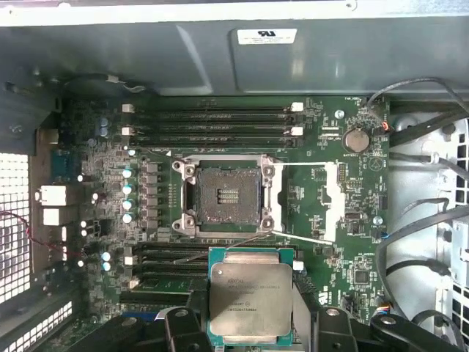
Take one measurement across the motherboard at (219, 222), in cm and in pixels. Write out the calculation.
Physical size ~ 29.1 cm
Edges: (56, 223), (386, 221)
Size in pixels = sqrt((386 - 56)**2 + (223 - 221)**2) = 330 px
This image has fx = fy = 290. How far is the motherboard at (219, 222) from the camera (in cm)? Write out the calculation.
Distance from the camera = focal length * physical size / size in pixels = 290 * 29.1 / 330 = 25.6 cm
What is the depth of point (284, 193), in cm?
26.4
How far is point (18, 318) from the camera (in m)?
0.214
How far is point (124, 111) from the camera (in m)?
0.254
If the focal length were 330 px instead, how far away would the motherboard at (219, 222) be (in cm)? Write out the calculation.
Distance from the camera = focal length * physical size / size in pixels = 330 * 29.1 / 330 = 29.1 cm
